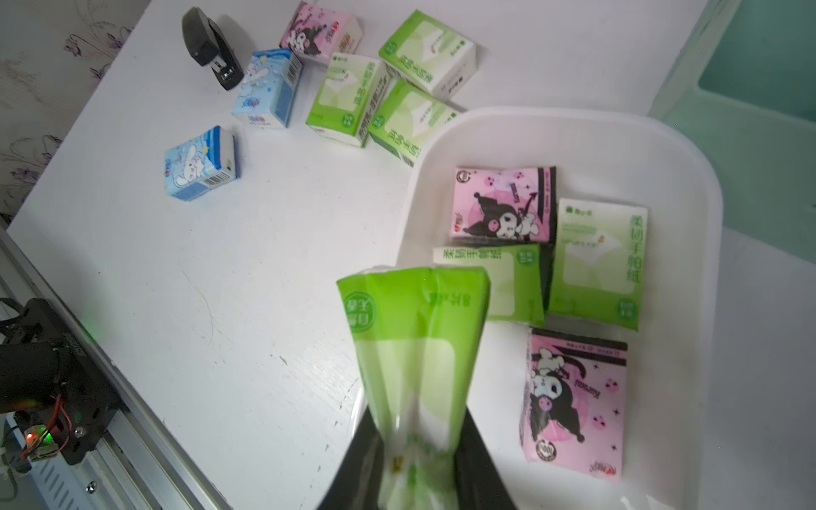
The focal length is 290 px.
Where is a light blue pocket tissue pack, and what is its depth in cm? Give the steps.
Position in the image: (270, 80)
Opposite edges: (242, 80), (294, 93)
Span in the image = sqrt((294 - 242)**2 + (93 - 80)**2) = 54 px
True span ~ 5.4 cm
Depth = focal length * true span / span in the image = 290 * 5.4 / 54 = 29.0 cm
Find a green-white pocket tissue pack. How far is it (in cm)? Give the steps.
Position in the image: (596, 289)
Opposite edges: (593, 320), (604, 202)
Span in the image = sqrt((604 - 593)**2 + (320 - 202)**2) = 119 px
True span ~ 7.1 cm
Depth = focal length * true span / span in the image = 290 * 7.1 / 119 = 17.3 cm
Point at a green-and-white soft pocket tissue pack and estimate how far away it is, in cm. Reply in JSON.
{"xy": [420, 353], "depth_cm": 7.8}
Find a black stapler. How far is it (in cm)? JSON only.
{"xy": [205, 41], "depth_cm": 30.9}
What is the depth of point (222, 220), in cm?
30.8
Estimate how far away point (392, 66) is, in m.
0.261
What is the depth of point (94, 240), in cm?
35.5
